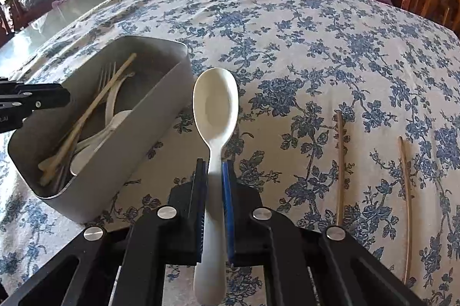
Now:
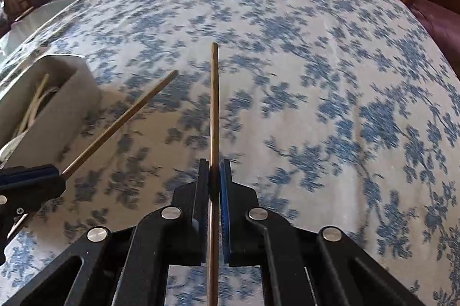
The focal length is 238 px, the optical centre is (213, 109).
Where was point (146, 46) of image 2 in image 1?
[237, 43]
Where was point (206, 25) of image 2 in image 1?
[293, 31]
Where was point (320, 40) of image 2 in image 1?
[397, 63]
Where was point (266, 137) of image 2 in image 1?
[371, 151]
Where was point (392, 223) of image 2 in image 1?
[456, 231]
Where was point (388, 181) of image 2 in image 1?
[454, 197]
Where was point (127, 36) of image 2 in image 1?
[210, 29]
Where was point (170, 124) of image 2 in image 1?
[283, 129]
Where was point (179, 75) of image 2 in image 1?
[281, 79]
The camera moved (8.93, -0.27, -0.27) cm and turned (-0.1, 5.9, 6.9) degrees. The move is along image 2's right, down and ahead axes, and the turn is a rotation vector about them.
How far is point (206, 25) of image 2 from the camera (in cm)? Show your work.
Match in image 1: (293, 31)
Lens distortion: too large to triangulate
Estimated depth ≈ 36.9 cm
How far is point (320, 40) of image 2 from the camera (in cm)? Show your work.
Match in image 1: (397, 63)
Lens distortion: too large to triangulate
Estimated depth ≈ 31.1 cm
